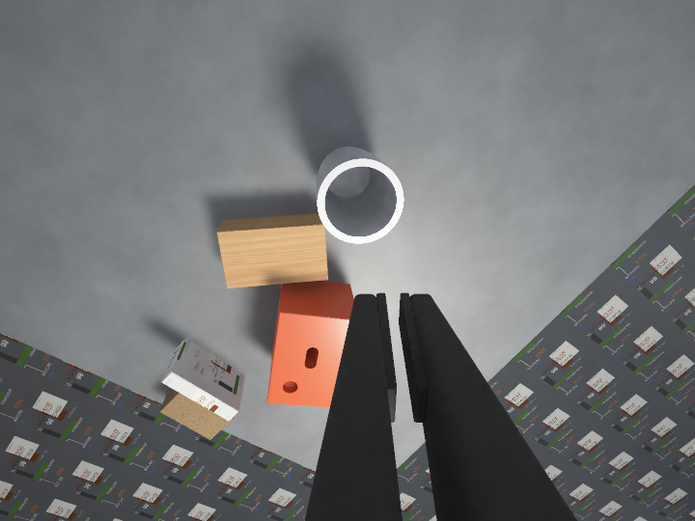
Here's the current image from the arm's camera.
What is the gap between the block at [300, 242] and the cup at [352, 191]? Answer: approximately 1.1 cm
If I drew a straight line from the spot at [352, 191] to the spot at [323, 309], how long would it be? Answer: approximately 9.5 cm
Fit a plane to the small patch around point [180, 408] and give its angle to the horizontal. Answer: approximately 0°
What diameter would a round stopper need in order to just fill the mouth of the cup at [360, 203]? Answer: approximately 4.4 cm
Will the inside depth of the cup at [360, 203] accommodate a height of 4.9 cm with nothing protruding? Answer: yes
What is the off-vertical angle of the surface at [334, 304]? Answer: approximately 0°
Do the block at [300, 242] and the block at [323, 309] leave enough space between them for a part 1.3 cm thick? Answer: no
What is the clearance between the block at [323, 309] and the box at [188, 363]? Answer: approximately 3.1 cm
